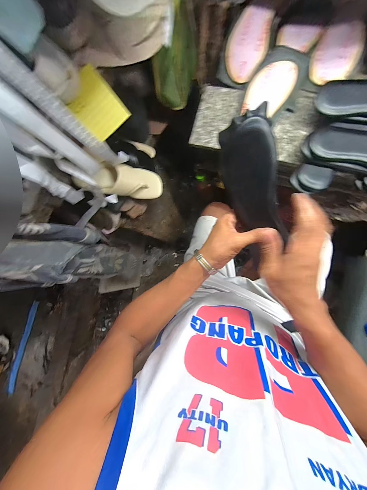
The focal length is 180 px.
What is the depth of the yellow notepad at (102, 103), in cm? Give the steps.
Edges: (79, 69), (124, 122)
Actual size ≈ 13.4 cm
Size in pixels = √((124 − 79)² + (122 − 69)²) = 70 px
Depth = focal length × actual size / size in pixels = 180 × 13.4 / 70 = 34.5 cm
